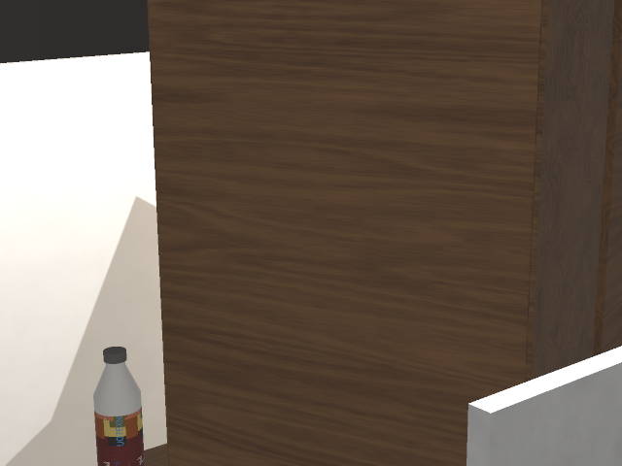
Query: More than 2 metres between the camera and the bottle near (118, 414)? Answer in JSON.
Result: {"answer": false}
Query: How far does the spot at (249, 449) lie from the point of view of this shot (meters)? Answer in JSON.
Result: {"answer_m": 1.20}
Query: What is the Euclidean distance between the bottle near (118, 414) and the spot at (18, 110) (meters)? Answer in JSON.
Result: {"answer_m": 0.47}
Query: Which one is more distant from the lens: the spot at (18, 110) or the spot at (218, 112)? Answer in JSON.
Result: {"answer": "spot at (18, 110)"}
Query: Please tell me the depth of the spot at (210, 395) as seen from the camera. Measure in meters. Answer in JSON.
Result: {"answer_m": 1.21}
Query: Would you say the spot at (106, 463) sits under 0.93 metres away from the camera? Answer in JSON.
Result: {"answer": false}
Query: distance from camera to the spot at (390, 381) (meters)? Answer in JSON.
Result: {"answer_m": 1.10}
